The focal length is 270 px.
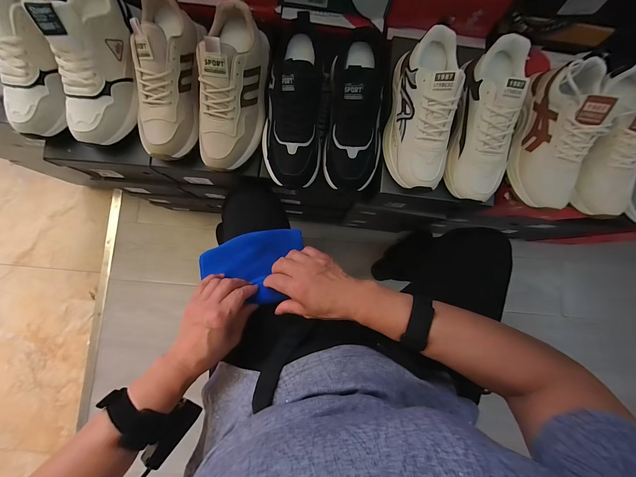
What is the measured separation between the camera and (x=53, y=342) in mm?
906

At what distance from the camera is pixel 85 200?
3.135ft

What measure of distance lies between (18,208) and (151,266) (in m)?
0.51

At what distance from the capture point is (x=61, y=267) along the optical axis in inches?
36.85

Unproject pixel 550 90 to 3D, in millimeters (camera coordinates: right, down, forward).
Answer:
(394, -250, 453)

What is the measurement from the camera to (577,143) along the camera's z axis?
436 millimetres

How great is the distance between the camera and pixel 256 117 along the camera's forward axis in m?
0.48

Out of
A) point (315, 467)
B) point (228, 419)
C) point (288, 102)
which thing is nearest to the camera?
point (315, 467)

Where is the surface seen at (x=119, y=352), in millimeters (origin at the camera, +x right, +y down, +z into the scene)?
(-668, 385, 899)

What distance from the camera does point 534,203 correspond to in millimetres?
470

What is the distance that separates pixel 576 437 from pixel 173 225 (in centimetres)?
105.7

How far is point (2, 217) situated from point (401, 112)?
1.35 metres

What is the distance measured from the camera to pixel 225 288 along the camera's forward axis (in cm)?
35.9

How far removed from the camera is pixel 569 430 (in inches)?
8.24

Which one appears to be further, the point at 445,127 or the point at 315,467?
the point at 445,127

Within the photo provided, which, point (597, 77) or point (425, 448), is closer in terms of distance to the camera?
point (425, 448)

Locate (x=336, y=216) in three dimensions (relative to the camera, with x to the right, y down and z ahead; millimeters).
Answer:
(67, -80, 979)

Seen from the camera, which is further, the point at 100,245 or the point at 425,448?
the point at 100,245

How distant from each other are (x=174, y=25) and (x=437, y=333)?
596 millimetres

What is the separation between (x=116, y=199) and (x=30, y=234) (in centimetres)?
32.7

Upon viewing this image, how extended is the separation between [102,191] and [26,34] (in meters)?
0.64

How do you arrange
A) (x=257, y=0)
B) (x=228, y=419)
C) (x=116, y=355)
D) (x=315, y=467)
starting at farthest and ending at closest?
1. (x=116, y=355)
2. (x=257, y=0)
3. (x=228, y=419)
4. (x=315, y=467)

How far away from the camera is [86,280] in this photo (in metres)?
0.94
